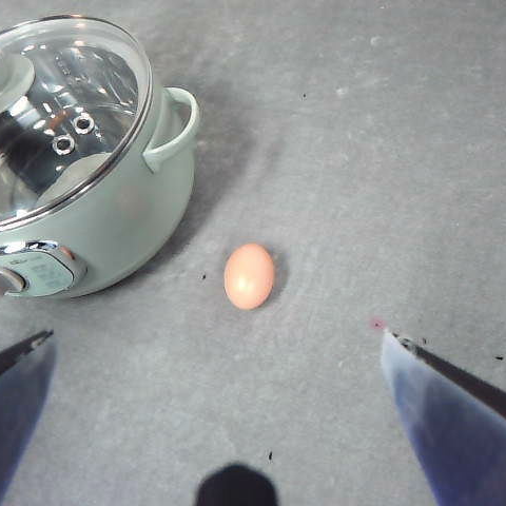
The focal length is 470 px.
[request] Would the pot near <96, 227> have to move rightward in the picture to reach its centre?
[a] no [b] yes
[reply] [b]
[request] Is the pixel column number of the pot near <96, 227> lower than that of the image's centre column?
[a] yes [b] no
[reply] [a]
